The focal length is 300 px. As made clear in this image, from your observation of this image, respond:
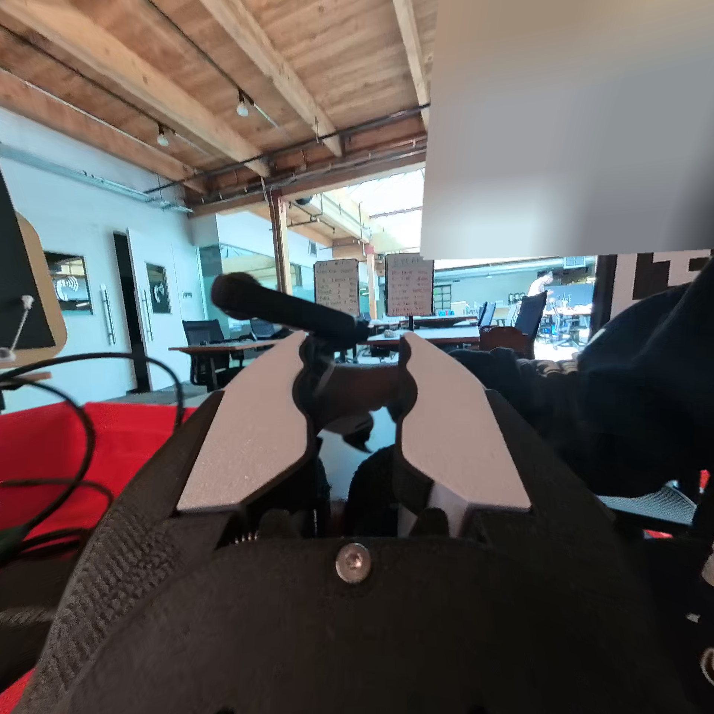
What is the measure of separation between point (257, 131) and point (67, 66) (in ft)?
6.092

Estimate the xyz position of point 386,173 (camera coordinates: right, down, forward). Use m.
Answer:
(0.402, -2.523, 4.126)

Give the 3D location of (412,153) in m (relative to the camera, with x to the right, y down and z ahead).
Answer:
(0.734, -2.710, 3.980)

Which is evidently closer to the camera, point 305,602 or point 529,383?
point 305,602

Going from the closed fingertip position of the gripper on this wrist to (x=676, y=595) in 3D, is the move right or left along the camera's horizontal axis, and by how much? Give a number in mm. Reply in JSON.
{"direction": "right", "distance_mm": 220}

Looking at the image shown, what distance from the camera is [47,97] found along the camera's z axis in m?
3.172

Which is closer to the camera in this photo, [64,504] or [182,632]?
[182,632]

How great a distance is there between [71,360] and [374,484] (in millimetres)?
332

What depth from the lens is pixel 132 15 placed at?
245.3 cm

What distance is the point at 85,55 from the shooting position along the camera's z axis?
246.7 centimetres

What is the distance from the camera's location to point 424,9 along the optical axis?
98.87 inches

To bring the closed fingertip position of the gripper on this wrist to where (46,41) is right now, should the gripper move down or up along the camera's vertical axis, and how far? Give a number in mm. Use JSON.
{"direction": "up", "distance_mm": 2752}

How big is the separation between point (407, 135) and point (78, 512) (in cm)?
492.1

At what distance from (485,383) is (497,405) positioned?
26.8cm

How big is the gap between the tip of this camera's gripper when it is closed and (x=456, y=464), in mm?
85

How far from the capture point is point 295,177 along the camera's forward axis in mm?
4476

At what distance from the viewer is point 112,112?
3488 mm

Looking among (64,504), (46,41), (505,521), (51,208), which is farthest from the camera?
(51,208)

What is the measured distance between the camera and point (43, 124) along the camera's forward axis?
11.147ft

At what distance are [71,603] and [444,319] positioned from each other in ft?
9.657

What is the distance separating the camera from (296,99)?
3142mm

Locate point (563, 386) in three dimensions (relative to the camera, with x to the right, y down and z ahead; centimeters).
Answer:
(21.1, 3.1, 30.6)

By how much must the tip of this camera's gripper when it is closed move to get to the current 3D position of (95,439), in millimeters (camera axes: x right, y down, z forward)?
(-271, 95, 168)

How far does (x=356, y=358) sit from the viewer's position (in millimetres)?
2386

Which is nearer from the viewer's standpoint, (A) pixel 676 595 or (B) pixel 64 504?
(A) pixel 676 595

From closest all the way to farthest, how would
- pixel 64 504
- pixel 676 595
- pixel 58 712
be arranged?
1. pixel 58 712
2. pixel 676 595
3. pixel 64 504

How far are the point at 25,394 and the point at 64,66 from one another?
134.77 inches
